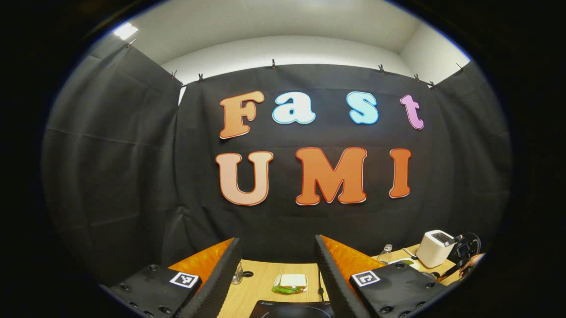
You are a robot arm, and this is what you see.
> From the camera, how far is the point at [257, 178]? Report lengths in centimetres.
72.8 cm
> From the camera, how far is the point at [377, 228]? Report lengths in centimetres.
61.6 cm
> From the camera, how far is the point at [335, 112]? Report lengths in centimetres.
71.1 cm
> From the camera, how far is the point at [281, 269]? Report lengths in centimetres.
58.3 cm
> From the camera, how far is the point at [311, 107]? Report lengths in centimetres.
73.1 cm
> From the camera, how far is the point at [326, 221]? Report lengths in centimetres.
66.5 cm
